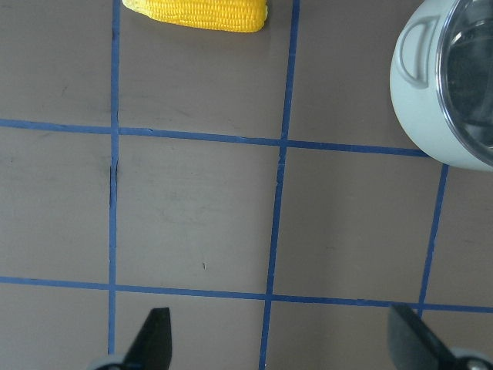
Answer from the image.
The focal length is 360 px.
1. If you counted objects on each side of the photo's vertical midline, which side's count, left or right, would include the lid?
right
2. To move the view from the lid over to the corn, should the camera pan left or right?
left
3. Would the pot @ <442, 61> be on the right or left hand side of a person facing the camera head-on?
left
